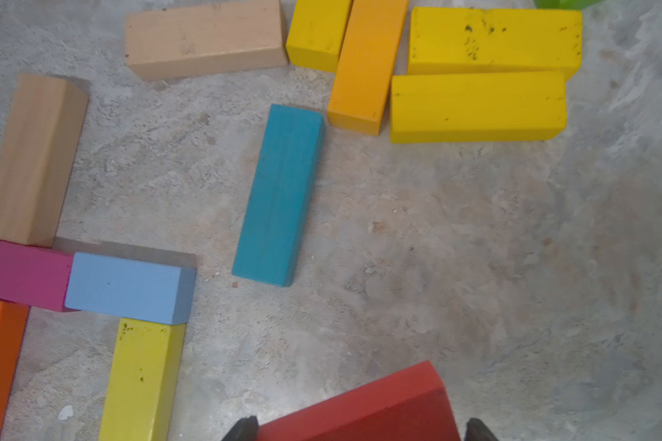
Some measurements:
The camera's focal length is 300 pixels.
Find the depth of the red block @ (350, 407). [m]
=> 0.088 metres
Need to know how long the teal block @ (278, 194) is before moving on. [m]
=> 0.090 metres
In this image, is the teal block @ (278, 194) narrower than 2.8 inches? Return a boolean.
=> True
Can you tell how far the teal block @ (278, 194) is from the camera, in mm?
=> 158 millimetres
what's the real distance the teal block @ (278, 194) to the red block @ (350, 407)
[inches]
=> 4.3 inches
